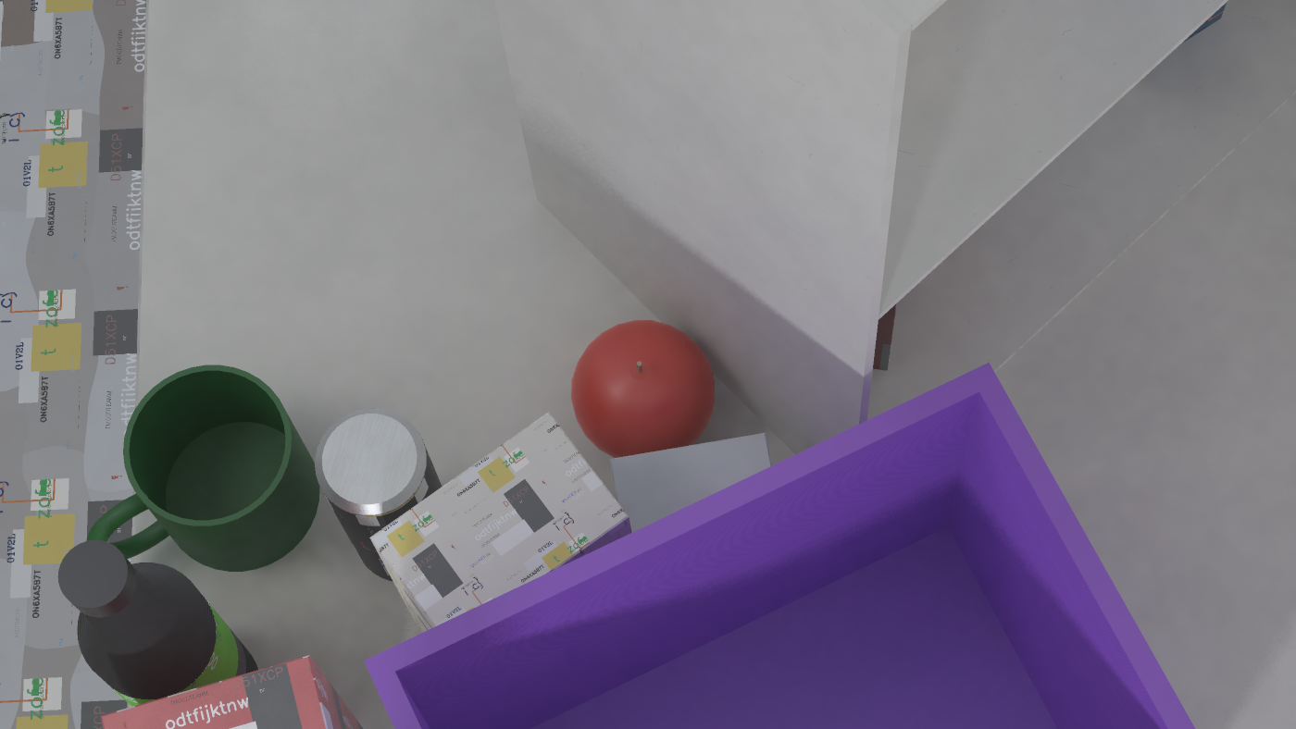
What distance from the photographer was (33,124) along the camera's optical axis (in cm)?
216.5

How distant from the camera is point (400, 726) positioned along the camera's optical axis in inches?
43.66

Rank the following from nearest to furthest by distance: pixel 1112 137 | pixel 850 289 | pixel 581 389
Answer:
pixel 850 289
pixel 581 389
pixel 1112 137

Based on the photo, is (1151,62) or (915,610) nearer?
(1151,62)

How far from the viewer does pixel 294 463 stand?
1.305m

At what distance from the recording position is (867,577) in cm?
134.4

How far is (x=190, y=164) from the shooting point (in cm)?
144.1

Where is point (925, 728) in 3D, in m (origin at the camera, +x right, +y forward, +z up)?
(0.139, 1.318, -0.182)

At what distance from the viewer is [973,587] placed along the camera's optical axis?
52.76 inches

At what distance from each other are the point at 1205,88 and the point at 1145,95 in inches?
1.29

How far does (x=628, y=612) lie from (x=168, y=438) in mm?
289

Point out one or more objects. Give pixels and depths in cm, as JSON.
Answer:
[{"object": "bottle", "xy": [146, 625], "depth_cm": 117.1}, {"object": "mug", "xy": [216, 472], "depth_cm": 137.7}]

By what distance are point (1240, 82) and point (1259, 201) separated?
0.068 meters

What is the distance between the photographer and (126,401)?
208.2 cm

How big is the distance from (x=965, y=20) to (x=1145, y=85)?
310mm

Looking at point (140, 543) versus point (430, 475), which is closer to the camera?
point (430, 475)

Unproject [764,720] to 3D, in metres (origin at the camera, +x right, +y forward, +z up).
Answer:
(0.058, 1.322, -0.179)

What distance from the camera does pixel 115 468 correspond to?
2064 millimetres
